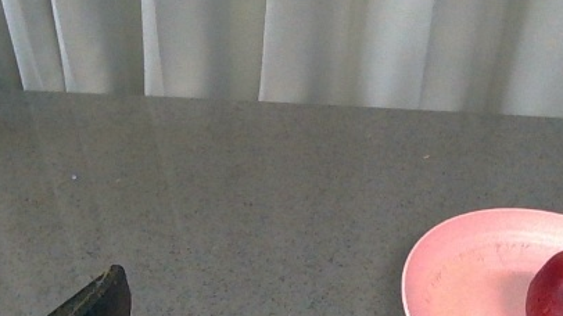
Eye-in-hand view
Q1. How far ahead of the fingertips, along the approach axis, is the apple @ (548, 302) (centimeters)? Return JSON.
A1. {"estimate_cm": 19.1}

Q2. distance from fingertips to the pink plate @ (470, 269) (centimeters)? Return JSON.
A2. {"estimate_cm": 38.3}

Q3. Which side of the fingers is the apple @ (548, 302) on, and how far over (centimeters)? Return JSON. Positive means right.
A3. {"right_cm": 15.6}

